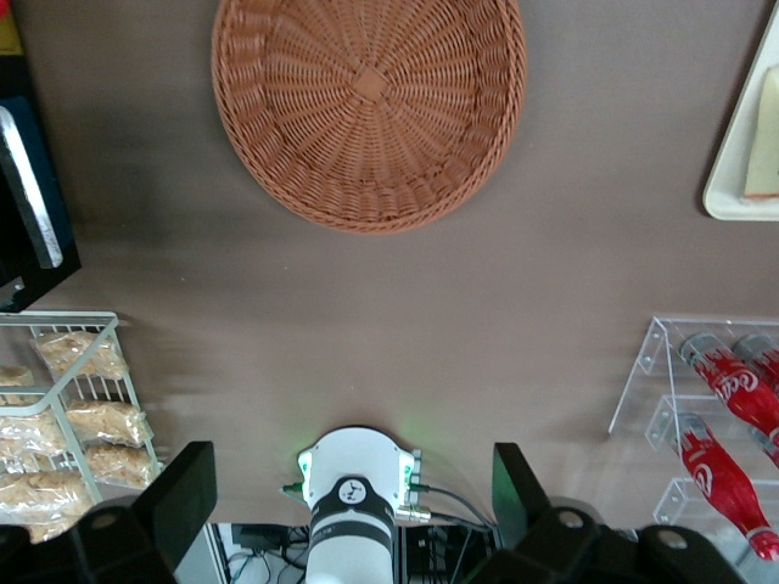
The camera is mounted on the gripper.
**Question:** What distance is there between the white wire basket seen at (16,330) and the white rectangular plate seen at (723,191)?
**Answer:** That's roughly 91.9 centimeters.

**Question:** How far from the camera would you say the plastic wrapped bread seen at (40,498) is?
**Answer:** Around 63.1 centimeters.

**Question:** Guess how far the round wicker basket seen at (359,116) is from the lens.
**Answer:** Approximately 49.5 centimeters.

